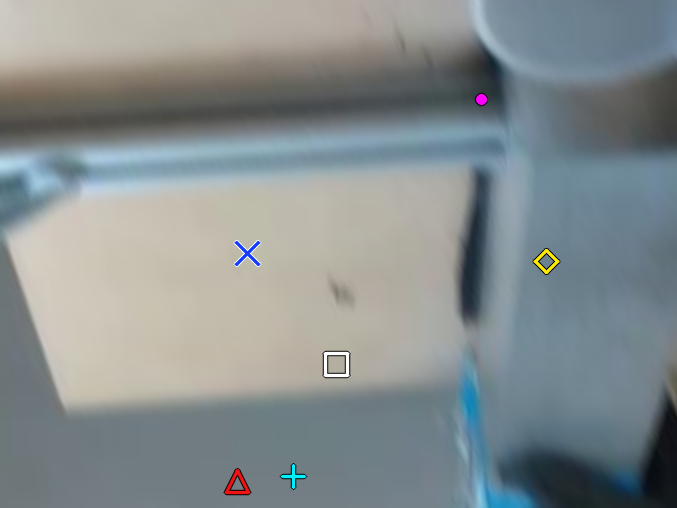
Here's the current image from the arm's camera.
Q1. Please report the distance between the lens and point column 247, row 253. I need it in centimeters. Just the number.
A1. 71.1

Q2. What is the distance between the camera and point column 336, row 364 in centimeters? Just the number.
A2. 80.7

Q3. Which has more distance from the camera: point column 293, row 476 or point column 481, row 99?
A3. point column 293, row 476

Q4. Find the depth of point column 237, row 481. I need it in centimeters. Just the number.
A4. 142.8

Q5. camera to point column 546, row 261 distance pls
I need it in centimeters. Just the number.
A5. 58.1

